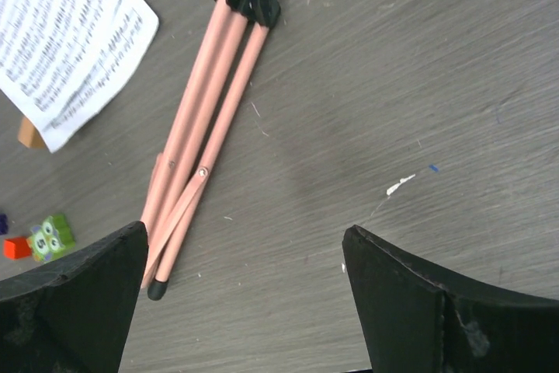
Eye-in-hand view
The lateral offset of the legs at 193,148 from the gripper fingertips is 52 millimetres left.
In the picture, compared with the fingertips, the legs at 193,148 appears higher.
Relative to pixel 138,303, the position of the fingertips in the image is higher.
